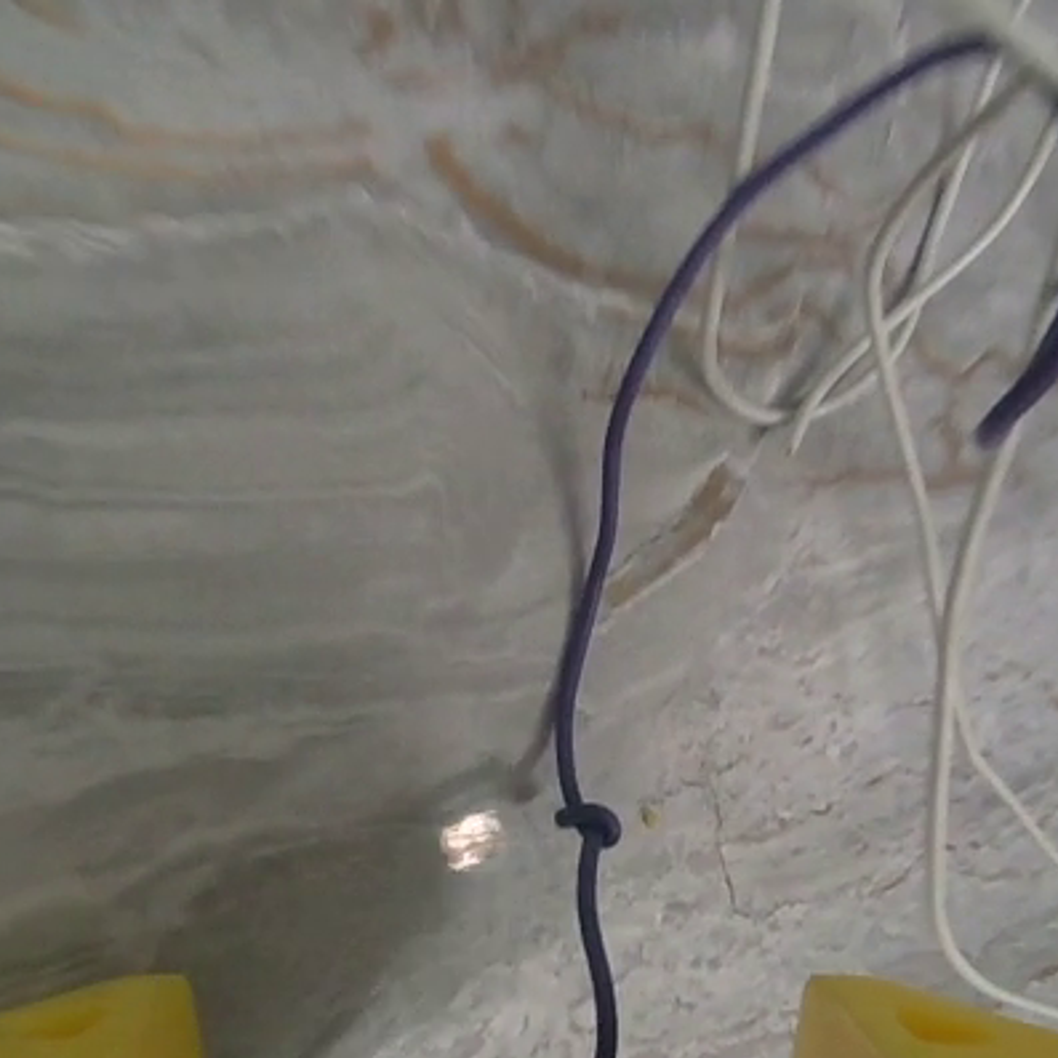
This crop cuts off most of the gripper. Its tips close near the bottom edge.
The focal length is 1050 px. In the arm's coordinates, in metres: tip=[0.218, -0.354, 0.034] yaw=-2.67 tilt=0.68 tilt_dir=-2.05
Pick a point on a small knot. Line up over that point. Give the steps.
Small knot: at (595, 824)
Spot straight below the gripper: (400, 969)
Gap right in the image ≈ 0.023 m
Gap up in the image ≈ 0.012 m
Image right, in the arm's axes = (cos(yaw), sin(yaw)) = (cos(-2.67), sin(-2.67)) = (-0.891, -0.454)
Image up, in the arm's axes = (-sin(yaw), cos(yaw)) = (0.454, -0.891)
Move = gap right × image right + gap up × image up = 0.023 × (-0.891, -0.454) + 0.012 × (0.454, -0.891) = (-0.015, -0.021) m
New position = tip + move = (0.218, -0.354) + (-0.015, -0.021) = (0.203, -0.375) m
Length of the move = √((-0.015)² + (-0.021)²) = 0.026 m
Lined up before the move (within 0.02 m)? 0.026 ≥ 0.02, so no
